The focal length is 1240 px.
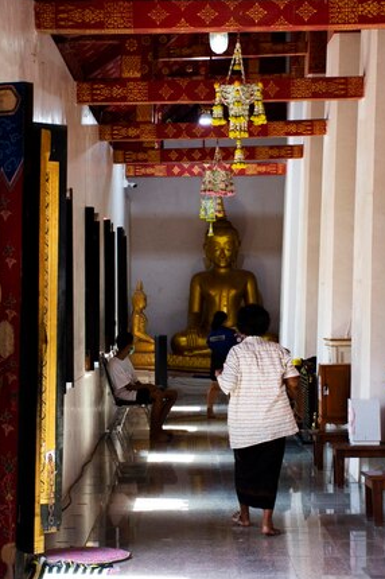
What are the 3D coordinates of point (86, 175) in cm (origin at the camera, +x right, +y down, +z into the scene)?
(-103, -111, 1210)

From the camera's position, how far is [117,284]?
1787 centimetres

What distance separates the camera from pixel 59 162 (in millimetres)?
5967

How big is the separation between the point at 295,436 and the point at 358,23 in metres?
6.57

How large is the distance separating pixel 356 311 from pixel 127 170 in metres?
7.91

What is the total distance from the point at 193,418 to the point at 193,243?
26.6 feet

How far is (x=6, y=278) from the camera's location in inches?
224

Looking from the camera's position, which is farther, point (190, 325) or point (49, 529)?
point (190, 325)

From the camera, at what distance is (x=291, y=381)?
785 centimetres

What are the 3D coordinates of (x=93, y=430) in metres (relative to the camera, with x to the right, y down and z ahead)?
(-1.00, 1.42, 12.56)

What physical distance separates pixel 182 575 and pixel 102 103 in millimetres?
5255

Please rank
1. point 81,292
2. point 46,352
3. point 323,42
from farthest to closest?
1. point 323,42
2. point 81,292
3. point 46,352

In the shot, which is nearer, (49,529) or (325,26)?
(49,529)

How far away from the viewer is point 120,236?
18.1m

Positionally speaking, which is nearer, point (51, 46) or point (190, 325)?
point (51, 46)

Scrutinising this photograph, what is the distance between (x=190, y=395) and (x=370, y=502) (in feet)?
34.7

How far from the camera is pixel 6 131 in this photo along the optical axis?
220 inches

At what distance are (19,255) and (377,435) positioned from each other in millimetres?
4613

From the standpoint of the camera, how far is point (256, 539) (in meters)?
7.78

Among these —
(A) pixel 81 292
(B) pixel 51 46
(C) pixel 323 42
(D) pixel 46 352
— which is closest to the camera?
(D) pixel 46 352

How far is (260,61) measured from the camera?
69.6ft

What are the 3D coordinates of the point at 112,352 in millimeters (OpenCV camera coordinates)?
(-1006, 786, 15629)

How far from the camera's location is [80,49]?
11.7 m
